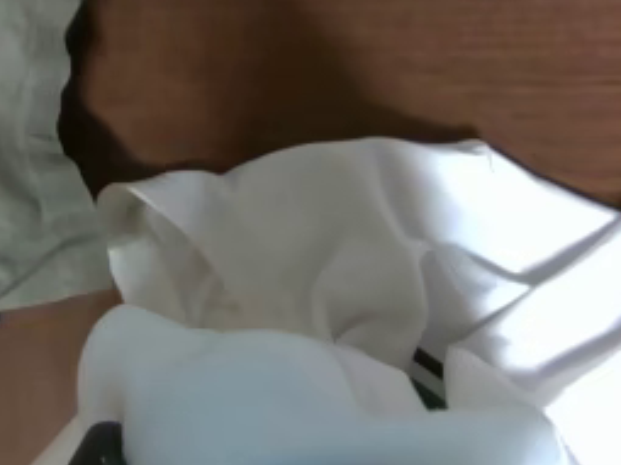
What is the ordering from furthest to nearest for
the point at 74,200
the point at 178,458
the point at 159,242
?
the point at 159,242 > the point at 74,200 > the point at 178,458

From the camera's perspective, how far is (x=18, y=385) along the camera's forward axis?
34.9 cm

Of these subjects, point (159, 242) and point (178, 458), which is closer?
point (178, 458)

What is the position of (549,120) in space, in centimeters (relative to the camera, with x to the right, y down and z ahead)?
(10.3, -5.1, 37.9)

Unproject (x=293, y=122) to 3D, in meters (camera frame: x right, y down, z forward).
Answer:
(-0.009, -0.051, 0.372)

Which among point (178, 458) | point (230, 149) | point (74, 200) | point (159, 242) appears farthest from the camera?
point (230, 149)

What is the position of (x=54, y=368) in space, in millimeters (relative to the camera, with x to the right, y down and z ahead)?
(-117, 63, 351)

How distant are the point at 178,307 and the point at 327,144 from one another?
0.097 metres

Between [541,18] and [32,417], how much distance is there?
11.67 inches

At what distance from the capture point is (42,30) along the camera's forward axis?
300 mm

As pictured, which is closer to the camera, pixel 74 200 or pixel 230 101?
pixel 74 200

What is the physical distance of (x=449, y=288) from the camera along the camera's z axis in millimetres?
357

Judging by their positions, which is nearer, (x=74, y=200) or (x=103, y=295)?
(x=74, y=200)

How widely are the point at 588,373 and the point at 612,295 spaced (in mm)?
35

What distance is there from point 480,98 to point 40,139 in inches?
7.85

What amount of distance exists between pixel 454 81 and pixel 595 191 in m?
0.077

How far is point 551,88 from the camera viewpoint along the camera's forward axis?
0.380 meters

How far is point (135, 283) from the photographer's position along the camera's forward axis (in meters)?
0.323

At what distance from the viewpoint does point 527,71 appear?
381 mm

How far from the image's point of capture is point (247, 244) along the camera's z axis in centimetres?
33.9

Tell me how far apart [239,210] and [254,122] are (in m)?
0.050

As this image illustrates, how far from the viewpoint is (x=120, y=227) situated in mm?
329

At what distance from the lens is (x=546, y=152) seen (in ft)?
1.236
